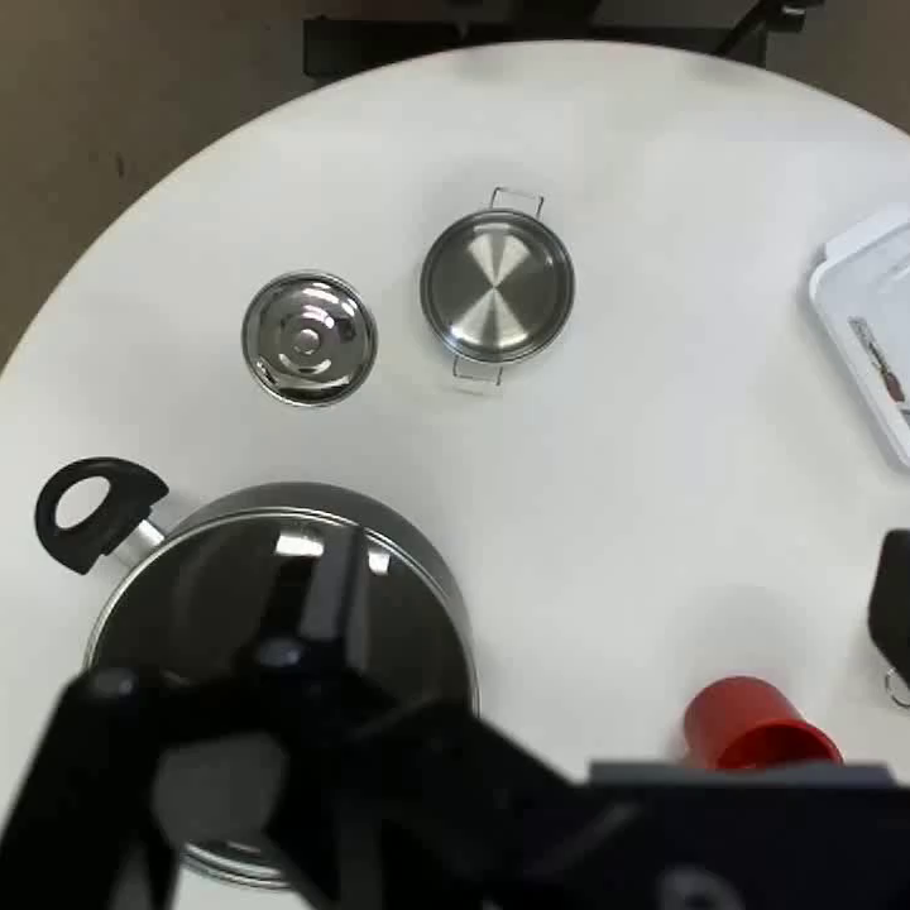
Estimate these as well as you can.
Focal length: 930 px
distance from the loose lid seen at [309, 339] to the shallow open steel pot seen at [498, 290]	0.14 m
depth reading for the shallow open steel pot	0.63 m
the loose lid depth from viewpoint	0.65 m
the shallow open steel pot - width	0.10 m
